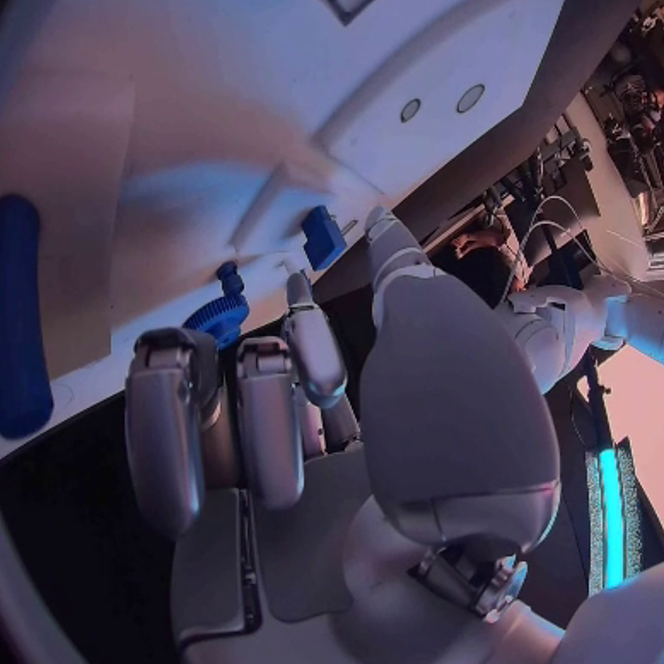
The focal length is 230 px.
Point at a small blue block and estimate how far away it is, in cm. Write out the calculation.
Pixel: (323, 232)
Edges: (305, 245), (338, 228)
Size in pixels = sqrt((338 - 305)^2 + (245 - 228)^2) = 37 px
Actual size ≈ 2.2 cm
Depth = focal length * actual size / size in pixels = 230 * 2.2 / 37 = 13.7 cm
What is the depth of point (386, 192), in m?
0.170
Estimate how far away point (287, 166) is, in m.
0.092
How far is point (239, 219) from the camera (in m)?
0.103
